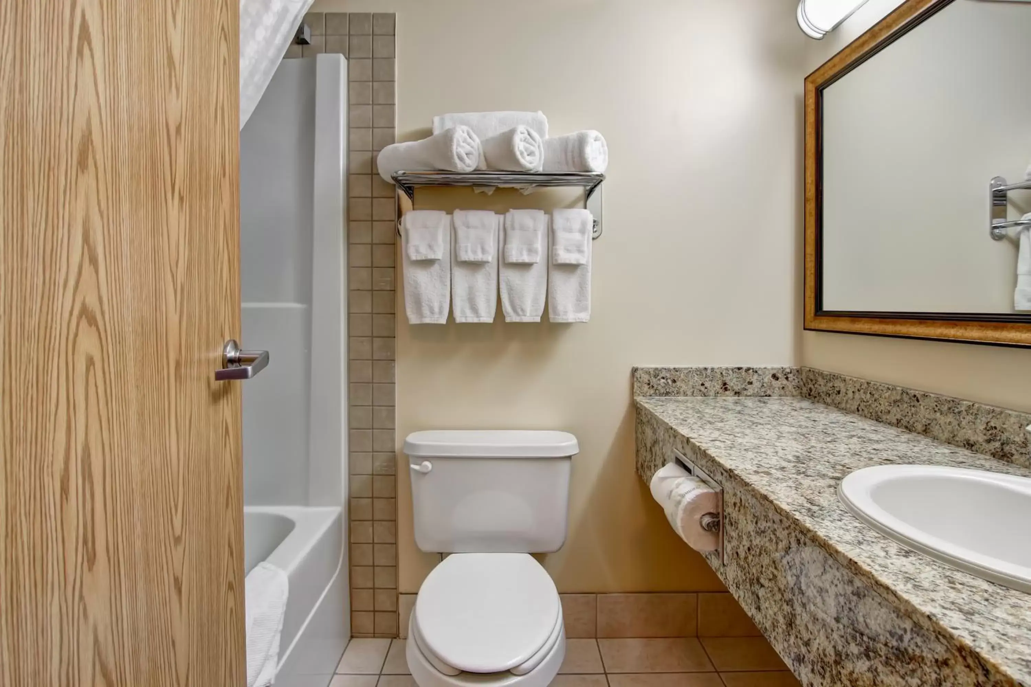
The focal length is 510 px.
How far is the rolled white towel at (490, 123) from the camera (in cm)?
148.9
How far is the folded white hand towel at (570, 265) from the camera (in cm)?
148.3
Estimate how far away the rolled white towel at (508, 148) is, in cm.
135.0
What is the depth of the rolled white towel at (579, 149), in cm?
140.9
